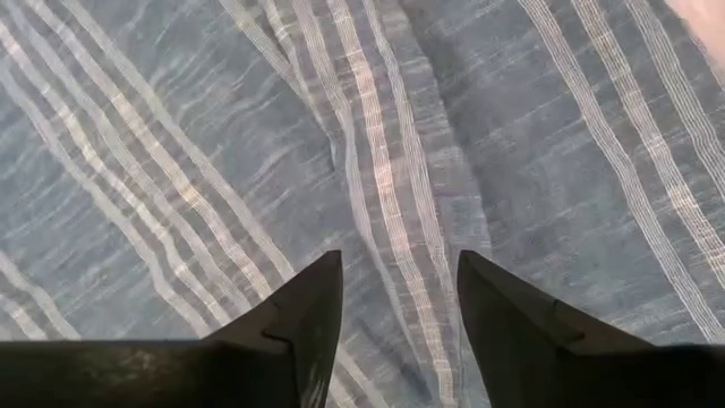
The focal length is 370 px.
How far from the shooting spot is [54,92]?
22.0cm

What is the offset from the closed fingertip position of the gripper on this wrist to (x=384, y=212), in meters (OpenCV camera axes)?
(-0.001, -0.015, 0.075)

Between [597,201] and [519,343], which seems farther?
[597,201]

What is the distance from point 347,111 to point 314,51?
1.39 inches

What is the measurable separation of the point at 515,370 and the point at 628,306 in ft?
0.46

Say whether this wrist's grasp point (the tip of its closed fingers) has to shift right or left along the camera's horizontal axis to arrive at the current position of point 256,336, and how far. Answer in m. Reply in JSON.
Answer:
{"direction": "left", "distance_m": 0.028}

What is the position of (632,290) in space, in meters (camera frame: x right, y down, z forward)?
(0.127, 0.040, 0.172)

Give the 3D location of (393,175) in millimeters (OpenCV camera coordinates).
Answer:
(14, -15, 181)

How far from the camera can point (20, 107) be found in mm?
226

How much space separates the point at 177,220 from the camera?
20.9 cm

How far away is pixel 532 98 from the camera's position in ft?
0.57

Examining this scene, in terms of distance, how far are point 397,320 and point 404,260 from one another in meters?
0.03

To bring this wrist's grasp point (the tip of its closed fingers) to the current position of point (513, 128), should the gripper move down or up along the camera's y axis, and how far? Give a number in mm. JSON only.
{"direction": "up", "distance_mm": 55}

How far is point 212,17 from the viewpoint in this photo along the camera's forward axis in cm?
19.9

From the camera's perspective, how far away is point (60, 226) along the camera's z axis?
22.4 centimetres

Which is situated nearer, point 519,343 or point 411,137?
point 519,343

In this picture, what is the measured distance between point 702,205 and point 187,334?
272 mm

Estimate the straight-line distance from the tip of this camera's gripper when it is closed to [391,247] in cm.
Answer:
7.5

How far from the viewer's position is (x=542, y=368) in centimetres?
6.3

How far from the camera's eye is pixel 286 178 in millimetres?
197

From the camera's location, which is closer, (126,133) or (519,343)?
(519,343)

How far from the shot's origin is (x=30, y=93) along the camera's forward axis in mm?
224

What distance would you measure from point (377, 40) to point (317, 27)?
33 millimetres

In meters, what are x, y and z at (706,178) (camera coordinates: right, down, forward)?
(0.155, -0.012, 0.165)

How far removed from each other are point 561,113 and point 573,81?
16mm
